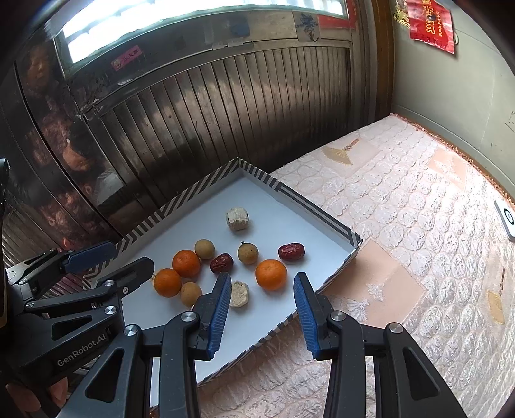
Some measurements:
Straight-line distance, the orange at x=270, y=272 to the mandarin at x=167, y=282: 11.0 cm.
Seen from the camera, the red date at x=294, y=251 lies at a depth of 20.8 cm.
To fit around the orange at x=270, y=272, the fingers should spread 3.1 cm.
